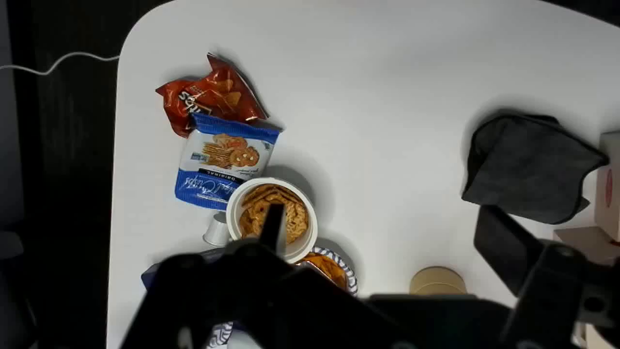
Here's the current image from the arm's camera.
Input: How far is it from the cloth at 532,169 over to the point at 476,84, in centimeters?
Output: 13.9 cm
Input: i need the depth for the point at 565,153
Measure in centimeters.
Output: 46.9 cm
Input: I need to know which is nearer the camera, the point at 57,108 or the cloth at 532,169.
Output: the cloth at 532,169
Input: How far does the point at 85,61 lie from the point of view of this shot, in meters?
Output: 1.609 m
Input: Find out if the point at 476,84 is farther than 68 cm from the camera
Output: no
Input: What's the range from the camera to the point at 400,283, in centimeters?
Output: 63.4 cm
